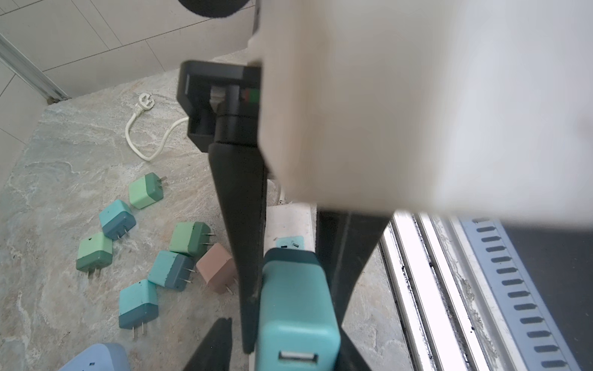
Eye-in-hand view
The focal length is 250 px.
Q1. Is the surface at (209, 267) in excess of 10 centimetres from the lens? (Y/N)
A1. Y

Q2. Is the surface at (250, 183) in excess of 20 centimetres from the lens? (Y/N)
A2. N

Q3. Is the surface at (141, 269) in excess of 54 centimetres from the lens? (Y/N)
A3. N

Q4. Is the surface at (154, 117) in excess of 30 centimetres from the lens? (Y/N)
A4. Y

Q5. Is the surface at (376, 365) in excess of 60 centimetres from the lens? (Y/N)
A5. N

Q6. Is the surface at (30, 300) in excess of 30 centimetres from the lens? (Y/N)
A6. Y

